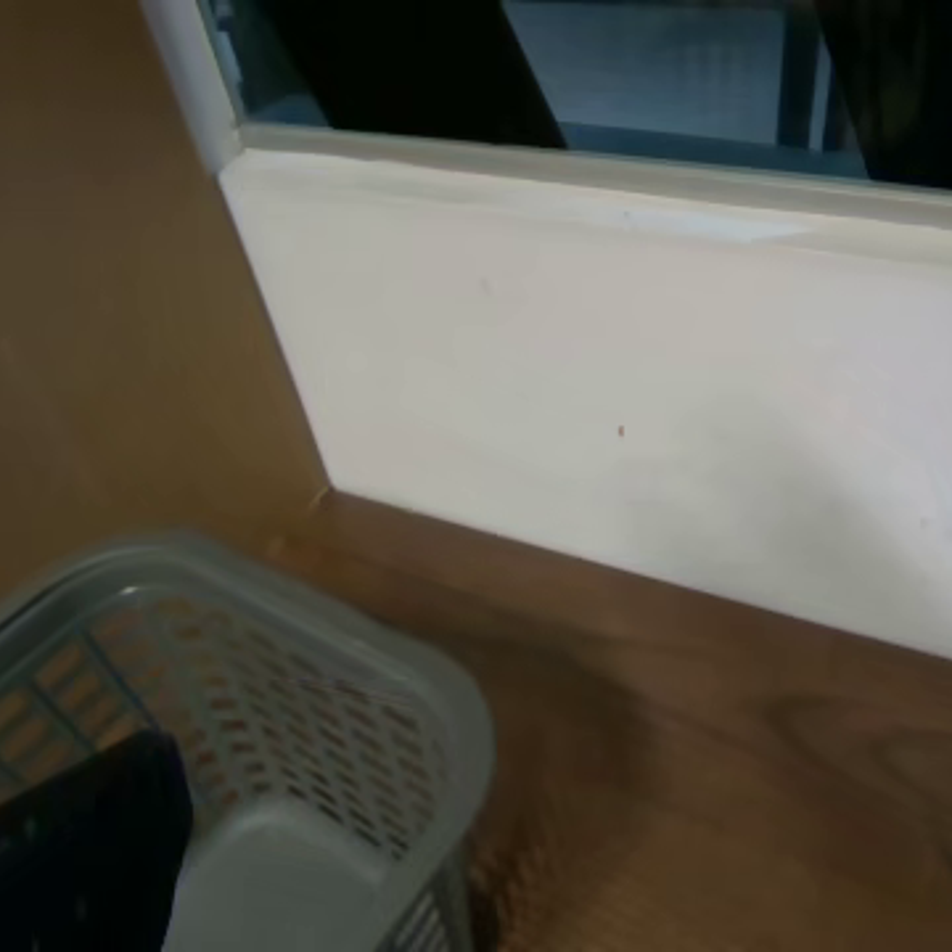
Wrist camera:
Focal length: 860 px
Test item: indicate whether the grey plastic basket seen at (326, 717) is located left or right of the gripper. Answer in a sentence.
With respect to the fingers, the grey plastic basket seen at (326, 717) is located on the left.
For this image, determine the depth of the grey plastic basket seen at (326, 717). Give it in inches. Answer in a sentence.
From the viewpoint of this photo, the grey plastic basket seen at (326, 717) is 19.8 inches away.
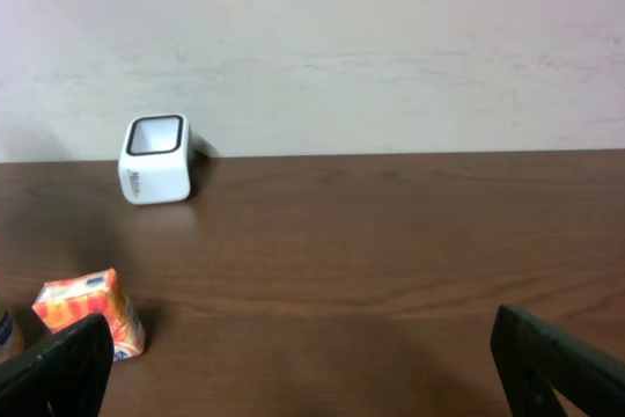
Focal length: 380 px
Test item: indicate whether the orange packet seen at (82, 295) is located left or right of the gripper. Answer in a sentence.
With respect to the fingers, the orange packet seen at (82, 295) is located on the left.
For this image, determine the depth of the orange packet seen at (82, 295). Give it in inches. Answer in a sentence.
From the viewpoint of this photo, the orange packet seen at (82, 295) is 10.0 inches away.
